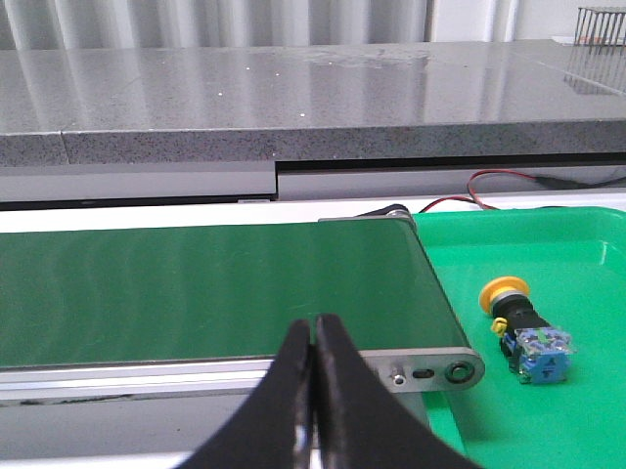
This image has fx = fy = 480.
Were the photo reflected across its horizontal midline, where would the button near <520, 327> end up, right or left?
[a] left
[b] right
b

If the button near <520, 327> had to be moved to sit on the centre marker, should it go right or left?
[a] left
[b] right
a

